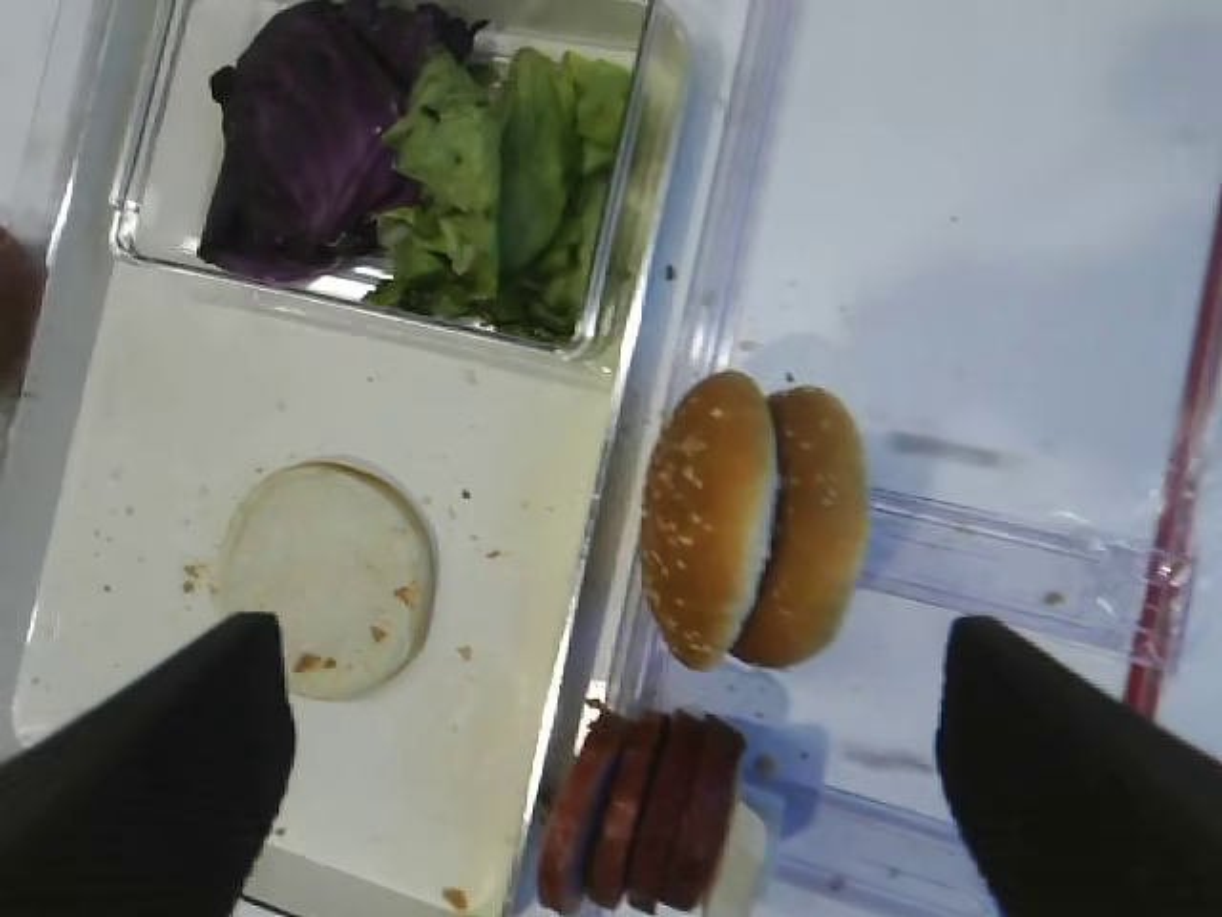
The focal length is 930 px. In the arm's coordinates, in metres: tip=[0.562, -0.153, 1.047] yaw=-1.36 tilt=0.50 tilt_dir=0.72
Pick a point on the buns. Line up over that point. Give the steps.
Buns: pixel (749, 520)
Going straight down, the gripper lands at: (744, 577)
Gap right in the picture ≈ 0.001 m
Gap up in the picture ≈ 0.015 m
Picture right, in the arm's axes = (cos(yaw), sin(yaw)) = (cos(-1.36), sin(-1.36)) = (0.209, -0.978)
Picture up, in the arm's axes = (-sin(yaw), cos(yaw)) = (0.978, 0.209)
Move = gap right × picture right + gap up × picture up = 0.001 × (0.209, -0.978) + 0.015 × (0.978, 0.209) = (0.015, 0.002) m
New position = tip + move = (0.562, -0.153) + (0.015, 0.002) = (0.577, -0.151) m
Distance to move = √(0.015² + 0.002²) = 0.015 m
Lined up before the move (within 0.02 m)? 0.015 < 0.02, so yes
